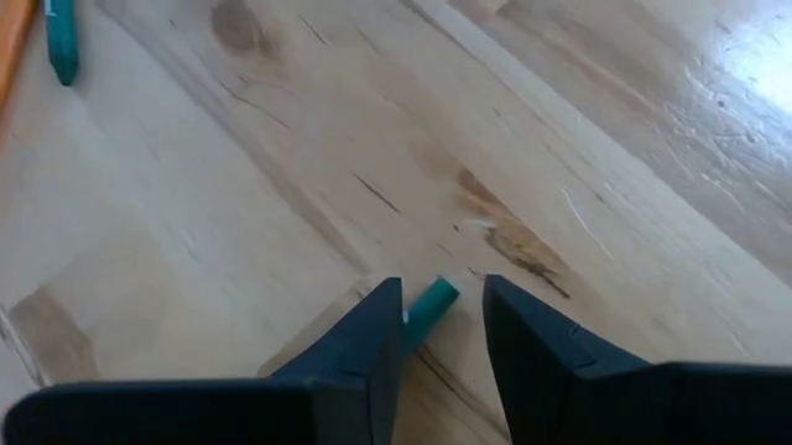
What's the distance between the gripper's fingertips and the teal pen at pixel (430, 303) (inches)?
About 0.4in.
